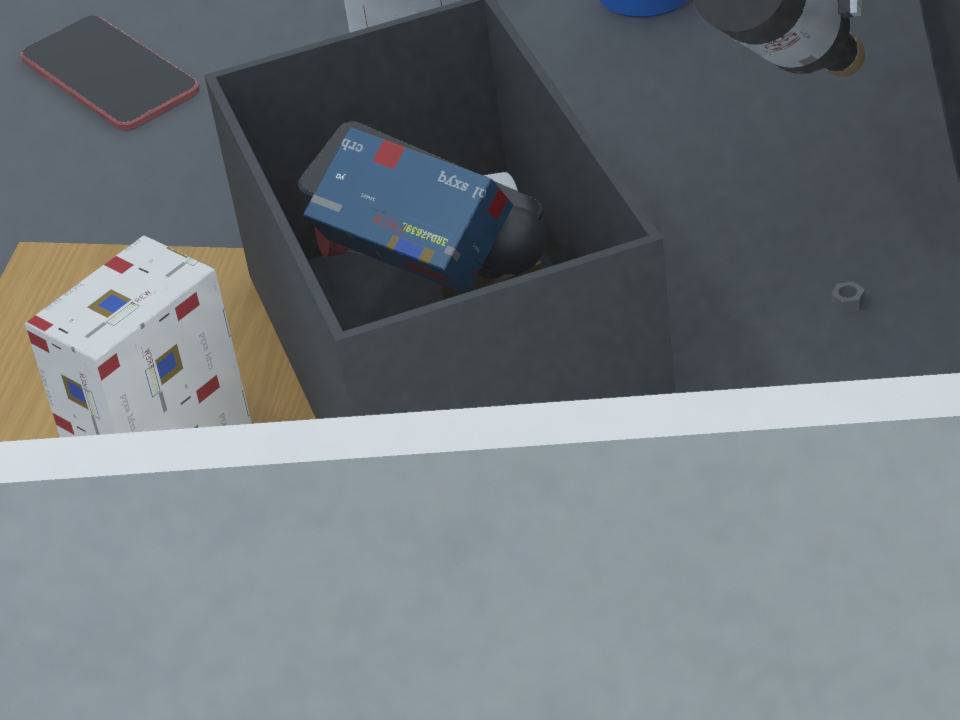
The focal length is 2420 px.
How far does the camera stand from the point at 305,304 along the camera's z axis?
1.45m

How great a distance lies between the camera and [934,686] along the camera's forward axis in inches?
33.17

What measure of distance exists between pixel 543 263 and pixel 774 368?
0.19 metres

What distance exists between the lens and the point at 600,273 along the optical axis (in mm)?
1404

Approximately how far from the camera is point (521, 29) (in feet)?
6.23

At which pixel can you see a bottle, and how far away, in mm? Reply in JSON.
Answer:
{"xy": [790, 33], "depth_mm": 1475}

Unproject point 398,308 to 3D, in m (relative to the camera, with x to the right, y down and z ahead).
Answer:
(-0.055, -0.035, 1.648)

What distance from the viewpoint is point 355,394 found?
1396 millimetres

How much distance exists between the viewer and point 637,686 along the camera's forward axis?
0.84 meters

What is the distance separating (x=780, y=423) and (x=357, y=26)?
110.9 centimetres

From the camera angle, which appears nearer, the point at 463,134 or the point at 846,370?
the point at 846,370

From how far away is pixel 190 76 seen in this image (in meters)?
1.89

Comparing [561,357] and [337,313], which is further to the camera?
[337,313]

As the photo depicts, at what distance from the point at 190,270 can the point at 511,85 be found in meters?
0.29

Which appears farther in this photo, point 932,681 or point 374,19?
point 374,19

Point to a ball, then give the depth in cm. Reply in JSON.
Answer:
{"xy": [517, 243], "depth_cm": 148.4}

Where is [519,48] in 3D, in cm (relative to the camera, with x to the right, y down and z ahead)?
(2.6, -20.2, 157.0)

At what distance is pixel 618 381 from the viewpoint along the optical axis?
1.46 m

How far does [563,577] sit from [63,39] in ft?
4.07
